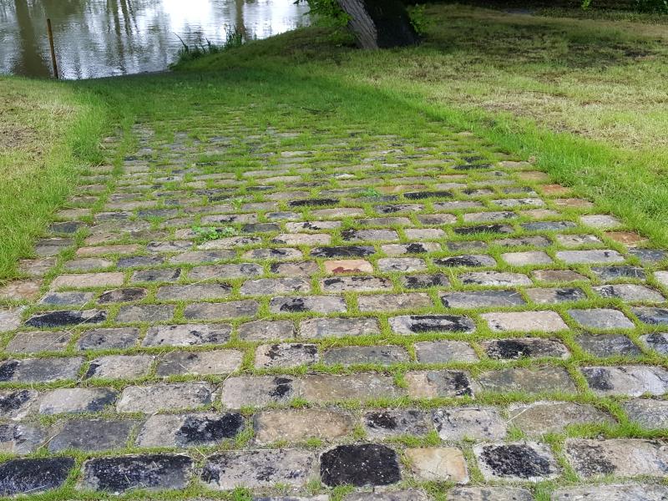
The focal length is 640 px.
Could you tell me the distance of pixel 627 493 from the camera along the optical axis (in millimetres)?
1876

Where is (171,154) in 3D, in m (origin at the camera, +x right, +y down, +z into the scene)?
(-1.47, -0.87, 5.76)

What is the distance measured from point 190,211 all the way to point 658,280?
282cm

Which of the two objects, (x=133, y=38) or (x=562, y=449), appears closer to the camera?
(x=562, y=449)

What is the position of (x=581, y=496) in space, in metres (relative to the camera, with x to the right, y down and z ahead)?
(0.73, 0.72, 1.87)

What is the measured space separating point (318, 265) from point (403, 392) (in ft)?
3.86

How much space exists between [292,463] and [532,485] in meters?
0.74

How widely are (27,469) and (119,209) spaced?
2.58 m

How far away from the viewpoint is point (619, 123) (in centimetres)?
612

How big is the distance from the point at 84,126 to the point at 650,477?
6062 mm

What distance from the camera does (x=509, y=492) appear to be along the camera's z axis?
1896mm

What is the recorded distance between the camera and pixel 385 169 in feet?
16.7

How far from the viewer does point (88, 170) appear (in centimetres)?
522

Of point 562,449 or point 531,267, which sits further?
point 531,267

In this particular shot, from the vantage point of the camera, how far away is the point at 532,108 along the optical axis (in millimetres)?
6910

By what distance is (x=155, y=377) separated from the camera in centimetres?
246

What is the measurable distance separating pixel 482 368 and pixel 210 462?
1.08m

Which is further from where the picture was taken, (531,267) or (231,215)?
(231,215)

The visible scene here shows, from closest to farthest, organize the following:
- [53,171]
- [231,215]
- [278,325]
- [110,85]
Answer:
[278,325]
[231,215]
[53,171]
[110,85]

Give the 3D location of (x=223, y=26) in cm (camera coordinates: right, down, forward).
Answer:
(-356, -722, 2048)

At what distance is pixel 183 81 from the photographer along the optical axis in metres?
10.3

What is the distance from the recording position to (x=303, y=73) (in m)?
10.3

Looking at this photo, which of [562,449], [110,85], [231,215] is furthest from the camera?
[110,85]
